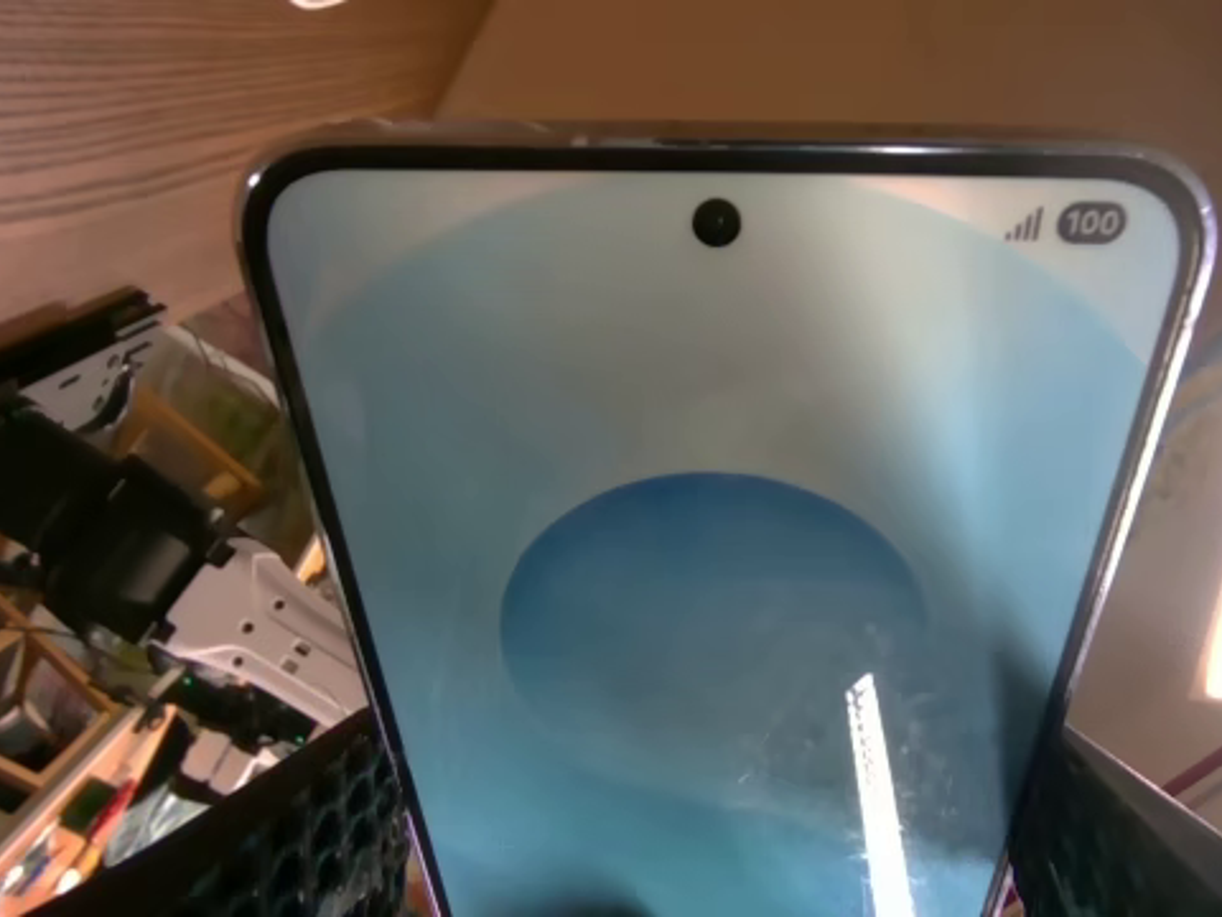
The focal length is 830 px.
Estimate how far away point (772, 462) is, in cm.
7.2
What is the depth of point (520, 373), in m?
0.07
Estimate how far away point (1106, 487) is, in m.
0.07
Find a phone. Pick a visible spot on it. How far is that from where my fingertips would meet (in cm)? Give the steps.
Where the fingertips would meet: pixel (710, 753), depth: about 9.5 cm
Phone: pixel (726, 393), depth: about 6.9 cm
Forward = object depth - fingertip depth = 6.9 - 9.5 = -2.6 cm
Right of the fingertips: about 0.2 cm
Down from the fingertips: about -3.9 cm
Straight-line distance = sqrt(forward^2 + right^2 + down^2) = sqrt((-2.6)^2 + 0.2^2 + (-3.9)^2) = 4.7 cm
